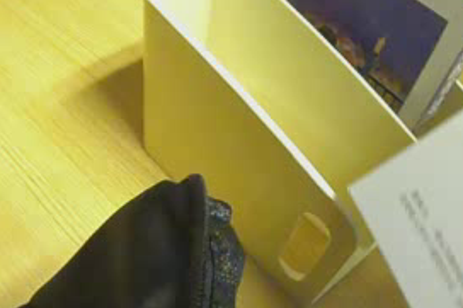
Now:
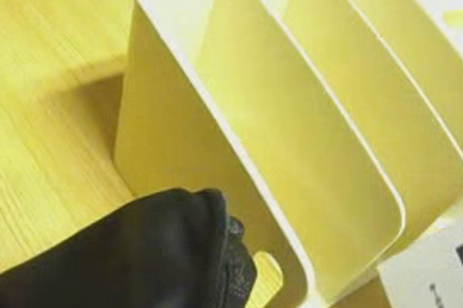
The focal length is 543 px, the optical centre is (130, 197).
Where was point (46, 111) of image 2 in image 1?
[70, 111]
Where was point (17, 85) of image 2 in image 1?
[36, 91]
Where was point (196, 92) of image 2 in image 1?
[222, 77]
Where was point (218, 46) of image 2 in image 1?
[224, 22]
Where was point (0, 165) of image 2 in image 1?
[42, 171]
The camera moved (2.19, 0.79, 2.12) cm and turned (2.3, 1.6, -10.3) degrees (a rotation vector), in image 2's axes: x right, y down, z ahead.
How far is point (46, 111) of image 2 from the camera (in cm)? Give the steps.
Match in image 1: (70, 111)
Lens distortion: too large to triangulate
Depth by eye ≈ 47.1 cm
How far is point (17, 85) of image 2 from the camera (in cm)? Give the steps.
Match in image 1: (36, 91)
Lens distortion: too large to triangulate
Depth by eye ≈ 48.3 cm
